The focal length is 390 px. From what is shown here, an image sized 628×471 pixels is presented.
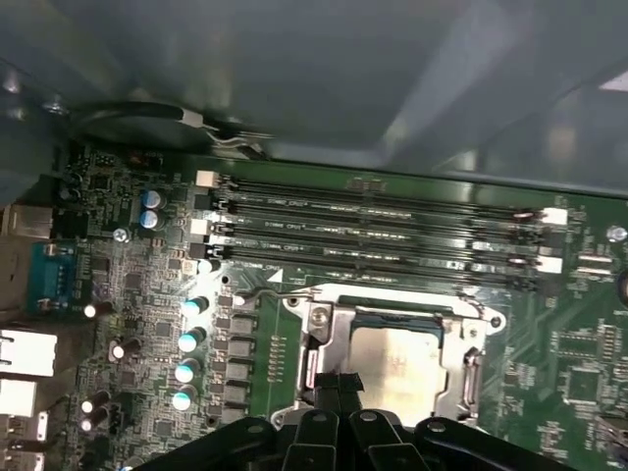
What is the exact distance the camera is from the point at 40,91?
116 millimetres

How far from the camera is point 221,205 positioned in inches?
6.66

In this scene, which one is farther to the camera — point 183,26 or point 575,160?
point 575,160

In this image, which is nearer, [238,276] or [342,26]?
[342,26]

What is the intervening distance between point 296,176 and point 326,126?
0.148ft

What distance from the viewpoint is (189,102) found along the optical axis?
125 millimetres

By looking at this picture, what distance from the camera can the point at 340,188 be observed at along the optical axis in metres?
0.18

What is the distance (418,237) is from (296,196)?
5.9cm

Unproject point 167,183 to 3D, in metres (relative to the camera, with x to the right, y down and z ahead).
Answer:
(-0.068, -0.027, 0.181)

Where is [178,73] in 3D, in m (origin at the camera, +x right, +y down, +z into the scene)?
(-0.036, -0.044, 0.102)

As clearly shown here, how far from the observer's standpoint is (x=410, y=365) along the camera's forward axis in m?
0.17

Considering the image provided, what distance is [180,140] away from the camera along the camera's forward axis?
164 mm

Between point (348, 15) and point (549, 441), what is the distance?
206 millimetres

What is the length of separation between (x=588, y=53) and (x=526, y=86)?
16 mm

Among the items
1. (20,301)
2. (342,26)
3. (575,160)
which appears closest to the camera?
(342,26)

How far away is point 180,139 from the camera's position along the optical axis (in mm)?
164

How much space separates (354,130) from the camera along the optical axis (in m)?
0.14
